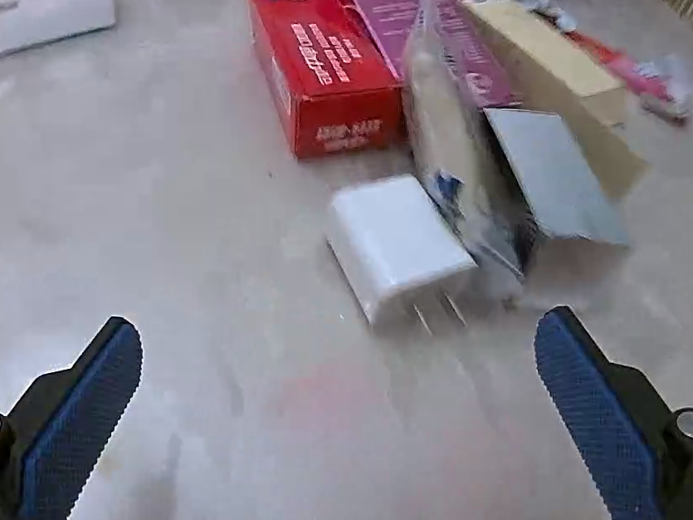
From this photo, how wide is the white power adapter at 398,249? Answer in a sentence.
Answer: The white power adapter at 398,249 has a width of 39 mm.
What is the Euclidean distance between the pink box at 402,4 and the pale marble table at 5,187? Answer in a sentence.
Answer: The distance separating the pink box at 402,4 and the pale marble table at 5,187 is roughly 208 mm.
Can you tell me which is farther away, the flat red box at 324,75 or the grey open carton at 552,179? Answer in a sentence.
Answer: Of the flat red box at 324,75 and the grey open carton at 552,179, the one with the larger depth is the flat red box.
